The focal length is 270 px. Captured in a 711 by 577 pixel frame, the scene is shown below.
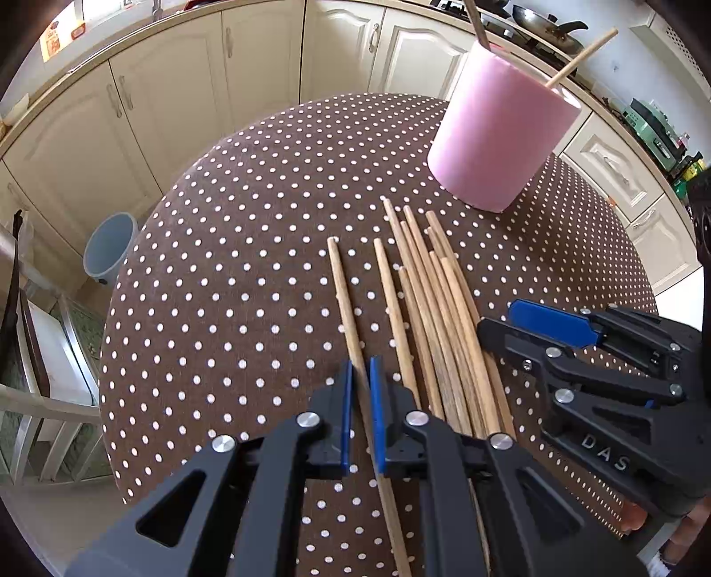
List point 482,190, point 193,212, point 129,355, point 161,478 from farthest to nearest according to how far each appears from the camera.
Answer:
point 482,190
point 193,212
point 129,355
point 161,478

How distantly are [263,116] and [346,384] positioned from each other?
1.40m

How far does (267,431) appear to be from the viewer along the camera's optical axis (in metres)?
0.11

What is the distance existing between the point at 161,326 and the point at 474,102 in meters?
0.22

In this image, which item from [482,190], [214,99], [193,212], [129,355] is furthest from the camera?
[214,99]

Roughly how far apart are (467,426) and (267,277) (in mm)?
127

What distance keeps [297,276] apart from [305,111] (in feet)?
0.56

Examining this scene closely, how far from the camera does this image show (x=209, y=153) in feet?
0.56

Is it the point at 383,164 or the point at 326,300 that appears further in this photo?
the point at 383,164

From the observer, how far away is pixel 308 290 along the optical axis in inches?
5.51

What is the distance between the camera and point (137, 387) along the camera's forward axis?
0.341ft

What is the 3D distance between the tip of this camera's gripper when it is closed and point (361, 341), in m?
0.01

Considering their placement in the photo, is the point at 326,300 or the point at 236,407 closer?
the point at 236,407

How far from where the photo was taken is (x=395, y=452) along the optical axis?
0.07 meters

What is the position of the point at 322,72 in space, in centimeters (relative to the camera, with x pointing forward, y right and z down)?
(96.1, -16.7, -106.7)

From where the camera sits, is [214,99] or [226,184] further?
[214,99]

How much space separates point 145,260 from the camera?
13.1 centimetres

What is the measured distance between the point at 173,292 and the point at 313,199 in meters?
0.10

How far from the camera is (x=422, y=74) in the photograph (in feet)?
2.51

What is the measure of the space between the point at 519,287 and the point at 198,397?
20.1 centimetres

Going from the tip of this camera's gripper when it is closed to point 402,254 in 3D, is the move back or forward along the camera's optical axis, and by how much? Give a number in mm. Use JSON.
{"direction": "forward", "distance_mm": 23}

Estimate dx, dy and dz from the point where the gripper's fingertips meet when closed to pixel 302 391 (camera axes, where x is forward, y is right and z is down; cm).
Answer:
(-1.0, -2.5, 0.9)

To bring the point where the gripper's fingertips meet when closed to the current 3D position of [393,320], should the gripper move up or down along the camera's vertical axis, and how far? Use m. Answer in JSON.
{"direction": "up", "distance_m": 0.023}

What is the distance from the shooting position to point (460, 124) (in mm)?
144

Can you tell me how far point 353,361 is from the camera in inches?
5.04

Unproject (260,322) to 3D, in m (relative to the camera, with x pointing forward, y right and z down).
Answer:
(0.130, -0.049, 0.012)

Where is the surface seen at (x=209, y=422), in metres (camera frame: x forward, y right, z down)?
(0.107, -0.071, 0.059)
